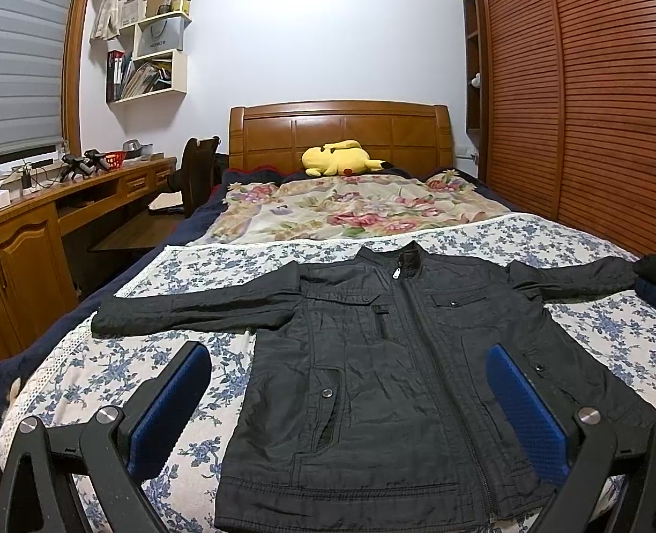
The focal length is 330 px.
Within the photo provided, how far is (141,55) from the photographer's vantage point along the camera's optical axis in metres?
1.506

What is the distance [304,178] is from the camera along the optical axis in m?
1.744

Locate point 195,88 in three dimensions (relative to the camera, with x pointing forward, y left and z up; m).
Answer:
(1.800, 0.875, 1.138)

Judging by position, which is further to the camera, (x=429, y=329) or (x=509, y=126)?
(x=509, y=126)

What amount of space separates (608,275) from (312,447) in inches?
28.84

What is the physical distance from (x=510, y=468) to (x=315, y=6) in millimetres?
2339

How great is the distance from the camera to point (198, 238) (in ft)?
3.426

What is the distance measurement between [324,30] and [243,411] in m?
2.149

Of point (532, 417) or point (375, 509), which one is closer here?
point (532, 417)

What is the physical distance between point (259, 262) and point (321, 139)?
1.296 m

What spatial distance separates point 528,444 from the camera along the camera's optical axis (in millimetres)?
72

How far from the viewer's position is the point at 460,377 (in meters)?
0.392

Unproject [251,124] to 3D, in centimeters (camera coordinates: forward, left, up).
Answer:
(186.1, 47.9, 86.4)

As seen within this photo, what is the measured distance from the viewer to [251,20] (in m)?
1.651

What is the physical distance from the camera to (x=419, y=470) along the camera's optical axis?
0.857 feet

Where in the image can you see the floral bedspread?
[639,349]

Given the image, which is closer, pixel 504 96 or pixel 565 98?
pixel 565 98

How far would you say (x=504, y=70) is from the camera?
1.309 m
